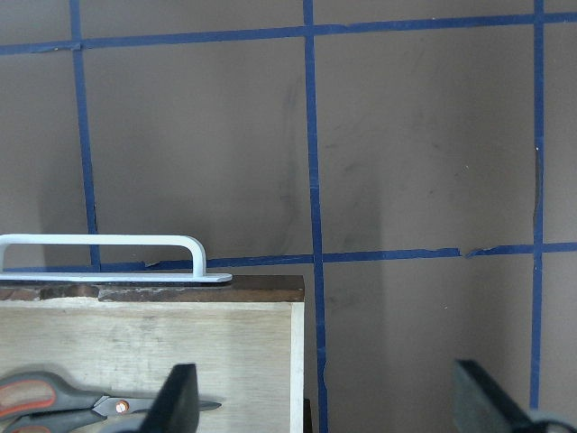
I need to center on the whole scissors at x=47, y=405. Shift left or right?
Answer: left
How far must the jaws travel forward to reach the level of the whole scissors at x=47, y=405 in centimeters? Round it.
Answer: 18 centimeters
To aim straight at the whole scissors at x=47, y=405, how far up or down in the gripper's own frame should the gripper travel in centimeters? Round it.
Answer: down 11 centimeters
